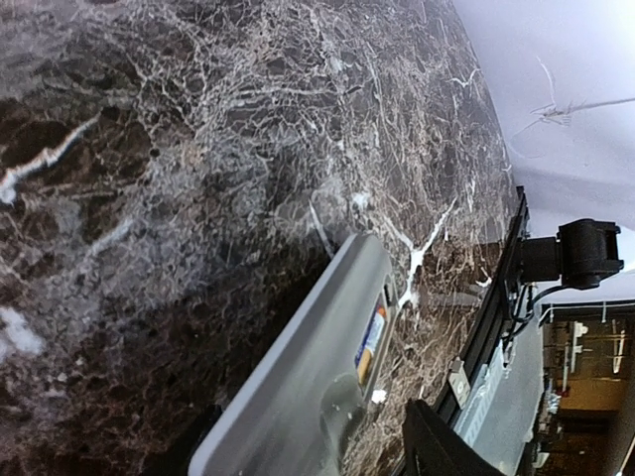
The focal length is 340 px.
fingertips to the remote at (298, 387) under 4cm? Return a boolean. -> true
